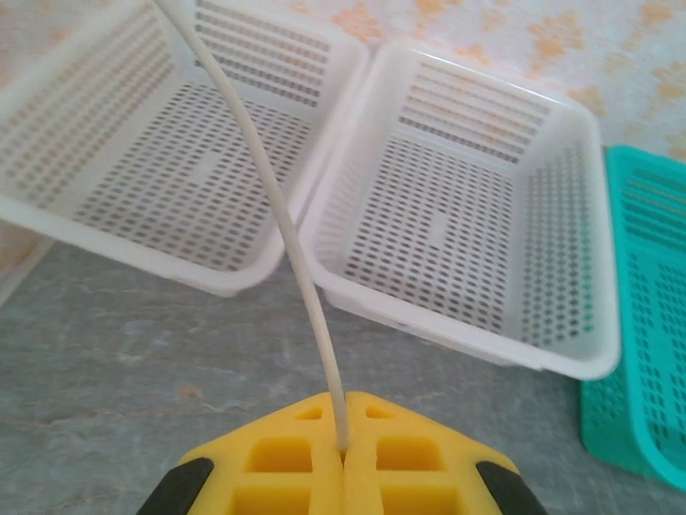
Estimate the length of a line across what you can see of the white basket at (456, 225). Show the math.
Real size ≈ 26.2 cm
Edges: (332, 158), (613, 260)
Size in pixels = √((613 − 332)² + (260 − 158)²) = 299 px
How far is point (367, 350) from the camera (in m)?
0.395
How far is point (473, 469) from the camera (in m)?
0.061
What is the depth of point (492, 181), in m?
0.538
